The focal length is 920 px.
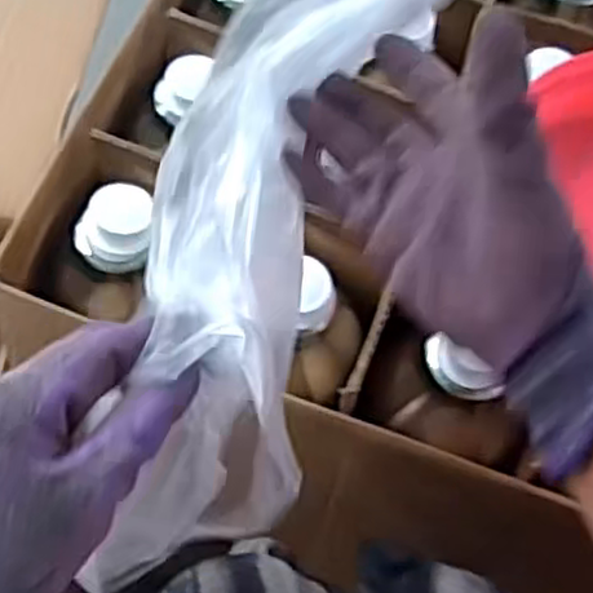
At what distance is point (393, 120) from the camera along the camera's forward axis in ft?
1.378

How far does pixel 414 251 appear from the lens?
376 mm

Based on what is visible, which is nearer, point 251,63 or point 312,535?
point 251,63

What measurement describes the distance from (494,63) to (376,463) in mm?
311

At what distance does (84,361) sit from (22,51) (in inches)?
21.25

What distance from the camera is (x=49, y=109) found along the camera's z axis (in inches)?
31.76

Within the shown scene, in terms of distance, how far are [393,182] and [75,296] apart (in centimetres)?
28.2

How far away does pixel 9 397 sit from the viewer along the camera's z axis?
333 mm

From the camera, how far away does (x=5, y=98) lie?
78.6cm

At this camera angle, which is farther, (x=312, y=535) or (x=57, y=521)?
(x=312, y=535)

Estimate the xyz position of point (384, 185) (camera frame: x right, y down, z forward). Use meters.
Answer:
(0.038, -0.049, 0.403)

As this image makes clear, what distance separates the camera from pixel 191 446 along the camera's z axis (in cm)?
38.5

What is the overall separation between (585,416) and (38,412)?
19.7cm

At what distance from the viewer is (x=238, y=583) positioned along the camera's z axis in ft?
1.419

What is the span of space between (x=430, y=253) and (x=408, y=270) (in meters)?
0.012

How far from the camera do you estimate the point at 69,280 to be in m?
0.608

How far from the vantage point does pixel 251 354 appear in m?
0.333

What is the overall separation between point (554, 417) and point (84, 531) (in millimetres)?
176

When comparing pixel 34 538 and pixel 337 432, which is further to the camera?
pixel 337 432

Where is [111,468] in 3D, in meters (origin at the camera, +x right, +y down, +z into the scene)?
(-0.066, 0.061, 0.335)

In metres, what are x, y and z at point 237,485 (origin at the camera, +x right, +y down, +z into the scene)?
(-0.025, 0.080, 0.396)

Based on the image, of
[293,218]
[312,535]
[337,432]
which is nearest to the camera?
[293,218]

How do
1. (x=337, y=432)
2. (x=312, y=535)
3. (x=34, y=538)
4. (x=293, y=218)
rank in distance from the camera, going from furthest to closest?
(x=312, y=535) > (x=337, y=432) > (x=293, y=218) > (x=34, y=538)
